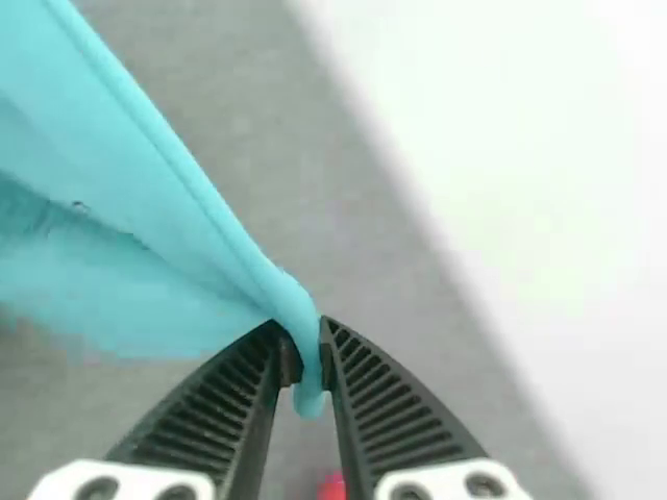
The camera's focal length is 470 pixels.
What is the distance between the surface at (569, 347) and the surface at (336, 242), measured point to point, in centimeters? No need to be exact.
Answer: 29cm
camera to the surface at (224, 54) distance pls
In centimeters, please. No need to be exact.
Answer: 42cm
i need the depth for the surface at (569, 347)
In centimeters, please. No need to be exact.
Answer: 53cm
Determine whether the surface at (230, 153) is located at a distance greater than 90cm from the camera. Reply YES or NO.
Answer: NO
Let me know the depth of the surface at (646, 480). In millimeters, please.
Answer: 555mm
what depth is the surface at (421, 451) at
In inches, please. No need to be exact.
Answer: 3in
